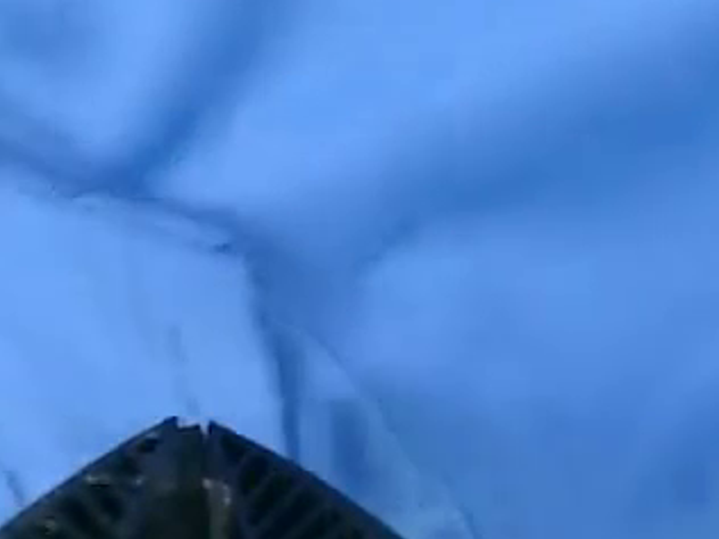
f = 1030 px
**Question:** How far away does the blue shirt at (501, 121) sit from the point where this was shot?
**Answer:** 12.6 cm.

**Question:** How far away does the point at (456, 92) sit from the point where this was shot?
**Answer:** 12.5 cm.

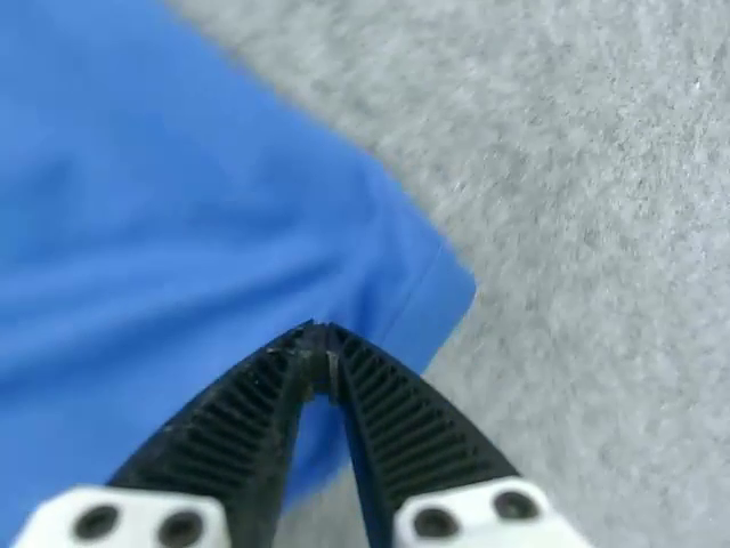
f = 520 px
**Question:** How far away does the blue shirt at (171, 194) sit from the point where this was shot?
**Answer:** 14.4 cm.

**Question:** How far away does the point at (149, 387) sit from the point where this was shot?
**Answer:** 14.6 cm.

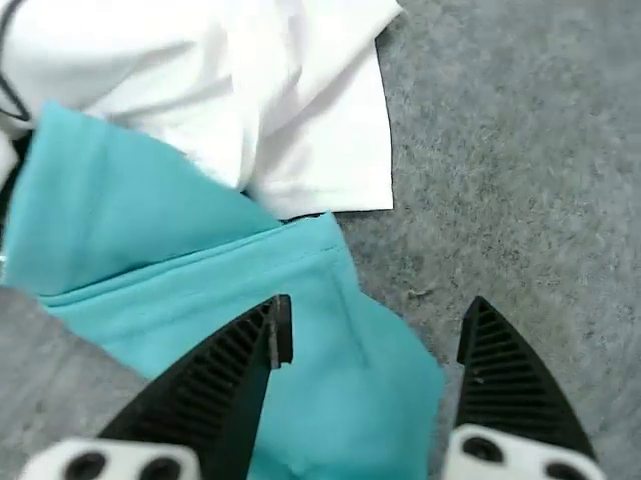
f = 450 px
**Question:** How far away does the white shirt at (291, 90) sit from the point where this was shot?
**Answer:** 20.1 cm.

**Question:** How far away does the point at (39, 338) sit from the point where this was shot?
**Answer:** 19.6 cm.

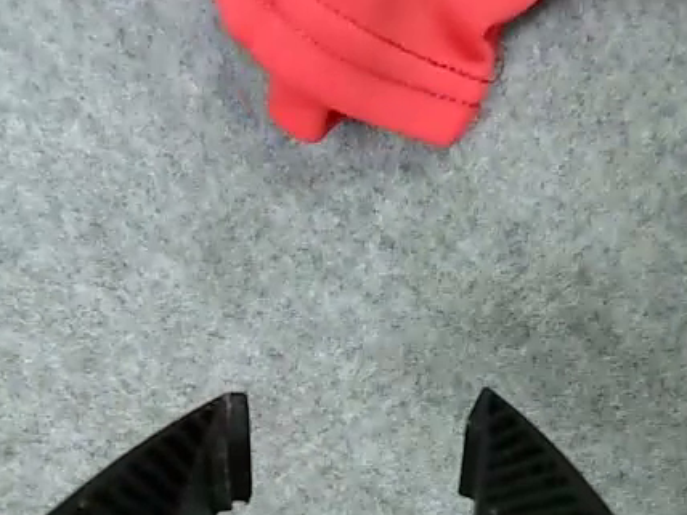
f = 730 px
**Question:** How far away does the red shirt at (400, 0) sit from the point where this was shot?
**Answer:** 15.3 cm.

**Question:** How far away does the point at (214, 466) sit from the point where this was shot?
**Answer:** 11.4 cm.

